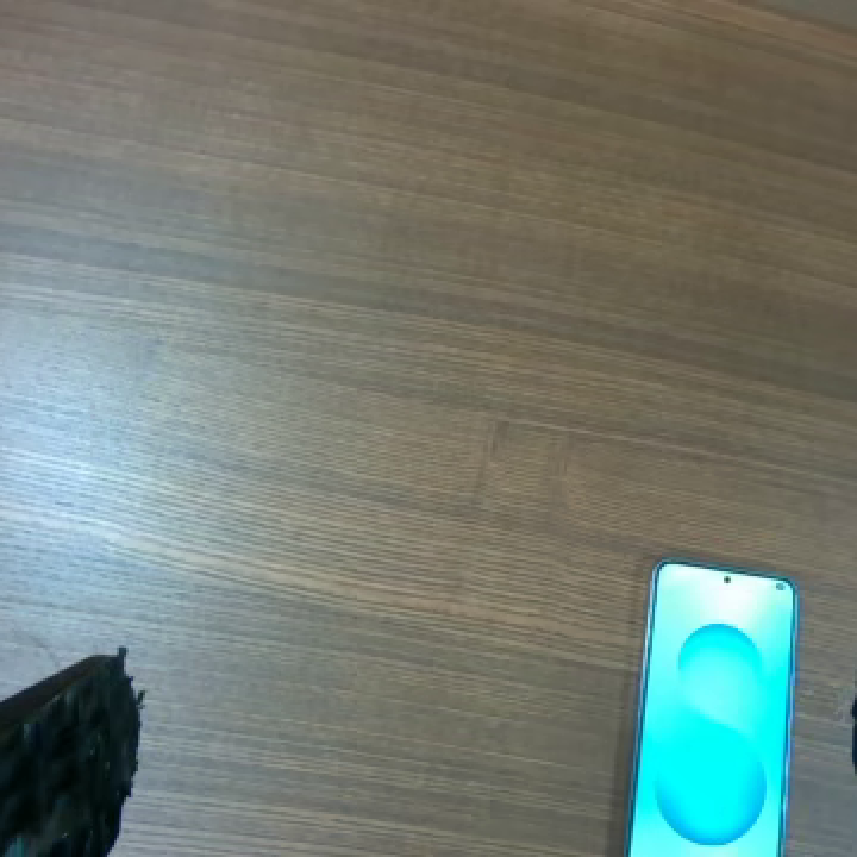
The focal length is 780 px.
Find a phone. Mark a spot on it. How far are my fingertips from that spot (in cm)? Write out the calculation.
Where the fingertips would meet: pixel (503, 704), depth ≈ 9.5 cm
Phone: pixel (717, 667), depth ≈ 35.4 cm
Forward = object depth − fingertip depth = 35.4 − 9.5 = 25.9 cm
Right of the fingertips ≈ 9.6 cm
Down from the fingertips ≈ 7.5 cm
Straight-line distance = √(forward² + right² + down²) = √(25.9² + 9.6² + 7.5²) = 28.6 cm
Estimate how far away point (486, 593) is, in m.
0.357
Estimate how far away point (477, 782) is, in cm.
33.6
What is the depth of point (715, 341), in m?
0.402
